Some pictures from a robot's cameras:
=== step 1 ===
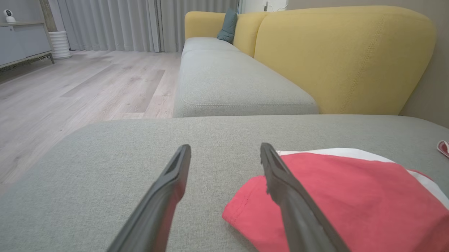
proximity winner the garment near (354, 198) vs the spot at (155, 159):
garment near (354, 198)
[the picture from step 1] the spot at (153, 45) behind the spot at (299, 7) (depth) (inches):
74.6
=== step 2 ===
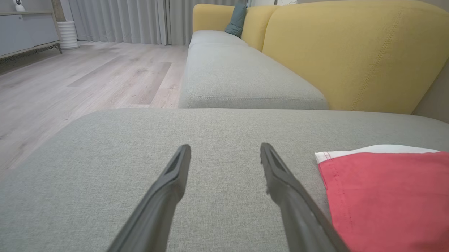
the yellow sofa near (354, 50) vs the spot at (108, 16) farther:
spot at (108, 16)
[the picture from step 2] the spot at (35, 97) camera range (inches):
47.6
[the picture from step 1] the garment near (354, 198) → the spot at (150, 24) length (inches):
151.5
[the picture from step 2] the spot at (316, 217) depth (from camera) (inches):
2.4
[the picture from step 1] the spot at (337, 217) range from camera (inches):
6.3
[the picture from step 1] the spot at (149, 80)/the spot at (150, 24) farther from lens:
spot at (150, 24)
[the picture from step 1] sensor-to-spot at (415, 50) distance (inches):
22.1
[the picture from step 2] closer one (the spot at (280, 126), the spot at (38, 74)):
spot at (280, 126)
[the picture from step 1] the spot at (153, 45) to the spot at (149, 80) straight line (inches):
74.0
